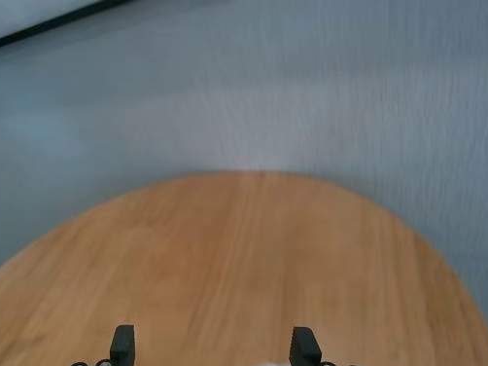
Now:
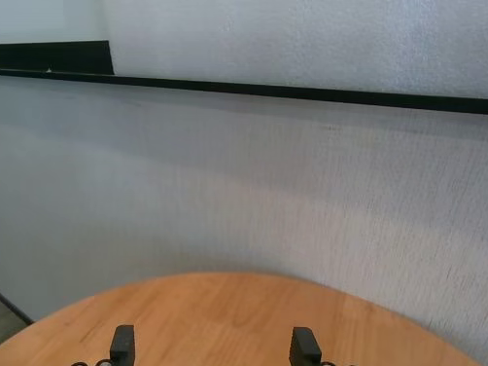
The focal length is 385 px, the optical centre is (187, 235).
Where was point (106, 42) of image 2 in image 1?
out of view
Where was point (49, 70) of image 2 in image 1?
out of view
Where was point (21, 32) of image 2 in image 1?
out of view
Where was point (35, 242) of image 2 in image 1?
[11, 229]
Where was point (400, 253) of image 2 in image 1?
[263, 117]
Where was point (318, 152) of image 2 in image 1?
[168, 49]
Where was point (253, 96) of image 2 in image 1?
[101, 18]
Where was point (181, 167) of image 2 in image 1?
[81, 108]
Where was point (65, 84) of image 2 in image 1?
out of view
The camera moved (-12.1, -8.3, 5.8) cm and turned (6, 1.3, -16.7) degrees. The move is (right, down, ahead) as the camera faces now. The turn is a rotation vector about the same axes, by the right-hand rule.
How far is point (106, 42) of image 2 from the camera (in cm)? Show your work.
In image 1: out of view, so can't triangulate
Estimated depth: about 54.9 cm
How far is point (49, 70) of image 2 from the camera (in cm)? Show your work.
In image 1: out of view, so can't triangulate
Estimated depth: about 67.9 cm
